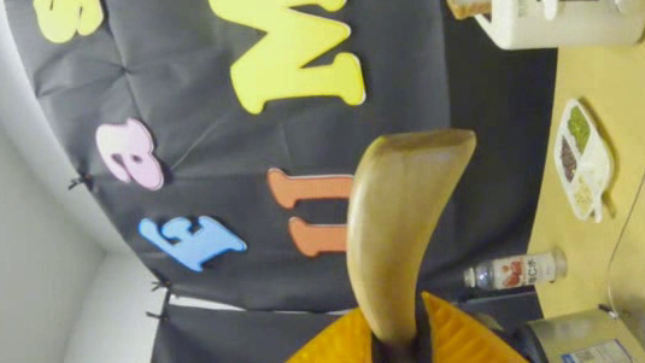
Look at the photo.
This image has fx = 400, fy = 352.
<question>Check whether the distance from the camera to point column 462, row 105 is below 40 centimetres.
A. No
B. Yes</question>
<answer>A</answer>
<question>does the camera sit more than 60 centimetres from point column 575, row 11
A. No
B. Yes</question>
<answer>A</answer>
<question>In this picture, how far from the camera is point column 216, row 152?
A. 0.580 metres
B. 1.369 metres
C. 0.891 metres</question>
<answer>C</answer>
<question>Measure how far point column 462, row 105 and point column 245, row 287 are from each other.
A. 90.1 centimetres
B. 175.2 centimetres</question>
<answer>A</answer>
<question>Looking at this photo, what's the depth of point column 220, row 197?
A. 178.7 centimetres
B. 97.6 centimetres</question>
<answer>B</answer>
